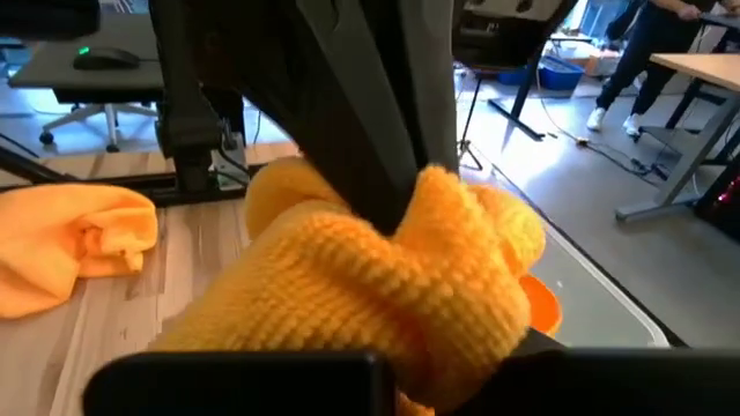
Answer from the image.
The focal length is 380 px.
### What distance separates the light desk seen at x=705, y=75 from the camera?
5.8 feet.

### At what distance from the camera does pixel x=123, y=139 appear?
7.2 feet.

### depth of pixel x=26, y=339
1.3 feet.

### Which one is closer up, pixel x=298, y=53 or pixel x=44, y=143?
Pixel x=298, y=53.

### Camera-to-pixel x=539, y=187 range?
8.4 feet.

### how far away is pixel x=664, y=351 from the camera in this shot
0.1 feet.

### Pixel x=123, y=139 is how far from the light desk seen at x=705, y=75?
10.2 feet.

